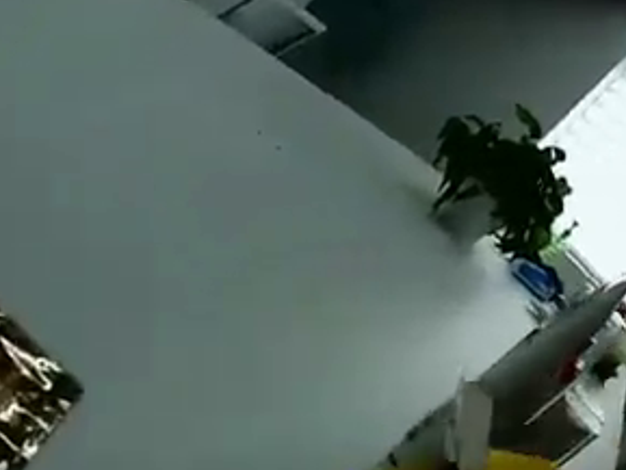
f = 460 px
**Question:** How far back from the lens is the point at 243,85 (inches)? Number only.
**Answer:** 28

**Question:** Camera-to-point at 538,271 range (inches)? Number only.
**Answer:** 47

**Question:** Based on this photo, what's the distance between the point at 609,202 and the point at 538,271 (inches)? Number only.
**Answer:** 53

**Question:** Camera distance of the point at 468,107 (inches)? Number only.
**Answer:** 102

